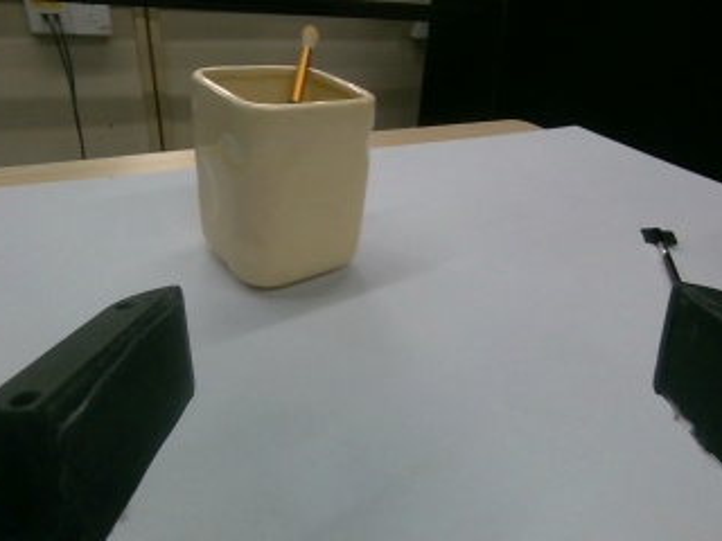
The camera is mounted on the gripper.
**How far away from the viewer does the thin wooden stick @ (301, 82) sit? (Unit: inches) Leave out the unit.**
11.9

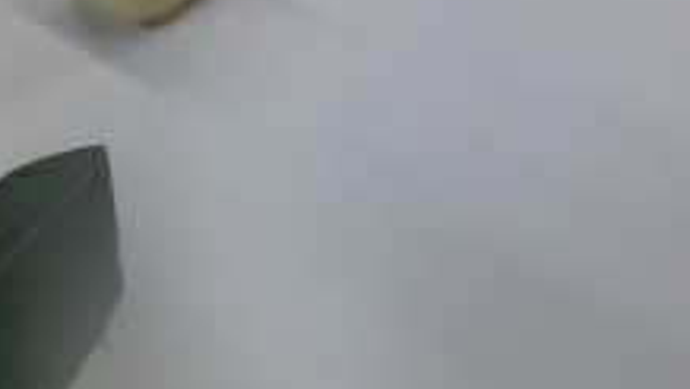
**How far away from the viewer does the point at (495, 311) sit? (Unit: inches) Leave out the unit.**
9.3

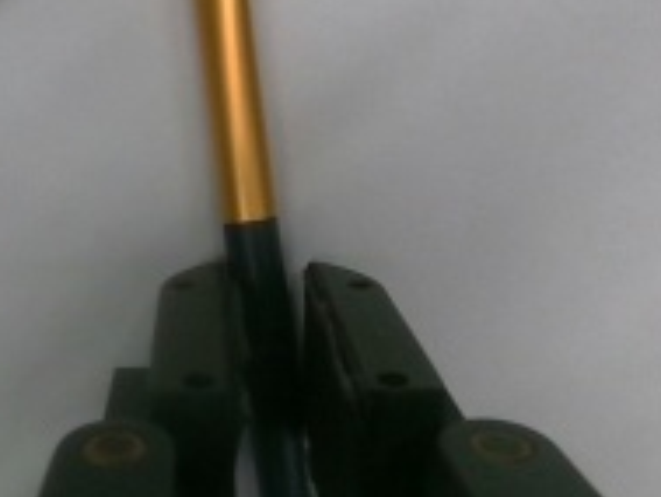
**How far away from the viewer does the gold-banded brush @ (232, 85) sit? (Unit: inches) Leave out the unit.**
3.8

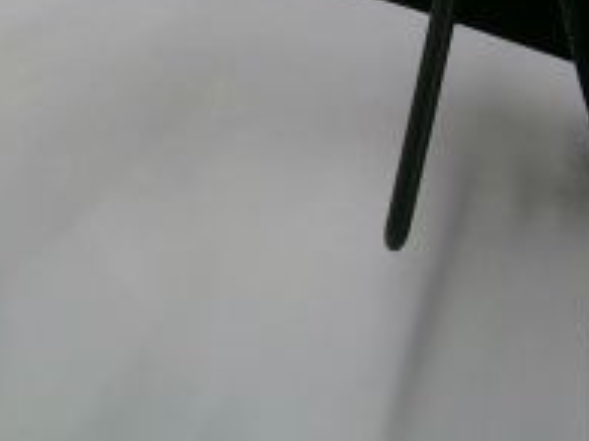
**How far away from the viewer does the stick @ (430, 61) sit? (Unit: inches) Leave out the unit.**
6.6

